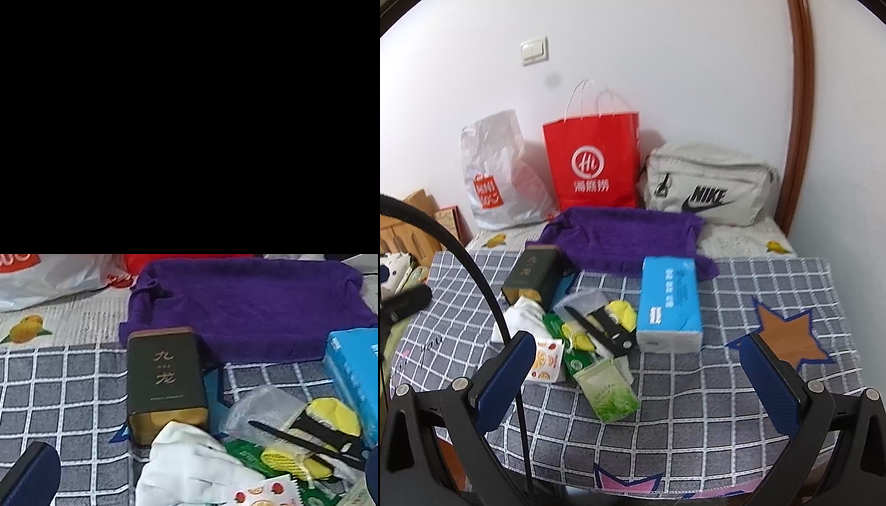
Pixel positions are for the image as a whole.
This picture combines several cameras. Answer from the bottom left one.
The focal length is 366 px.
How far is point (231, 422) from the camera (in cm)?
37.2
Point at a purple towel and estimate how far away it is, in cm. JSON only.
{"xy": [250, 303], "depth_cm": 55.5}
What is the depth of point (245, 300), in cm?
56.1
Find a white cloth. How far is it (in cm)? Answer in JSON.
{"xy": [187, 467], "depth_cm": 30.4}
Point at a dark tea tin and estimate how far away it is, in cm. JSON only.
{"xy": [165, 386], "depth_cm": 35.2}
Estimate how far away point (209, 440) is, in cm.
33.9
